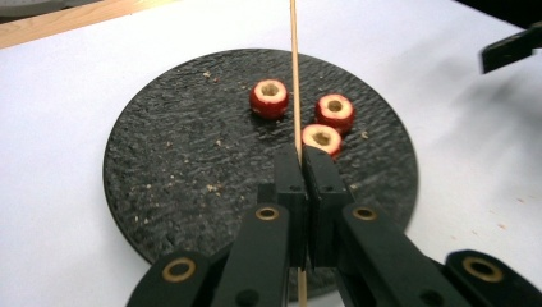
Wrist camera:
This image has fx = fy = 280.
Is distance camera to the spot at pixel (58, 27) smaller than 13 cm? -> no
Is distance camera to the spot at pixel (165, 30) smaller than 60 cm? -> yes
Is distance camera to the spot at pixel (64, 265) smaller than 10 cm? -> no
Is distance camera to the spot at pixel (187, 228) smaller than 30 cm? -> yes
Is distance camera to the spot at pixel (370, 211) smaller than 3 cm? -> no
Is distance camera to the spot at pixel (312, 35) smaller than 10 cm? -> no
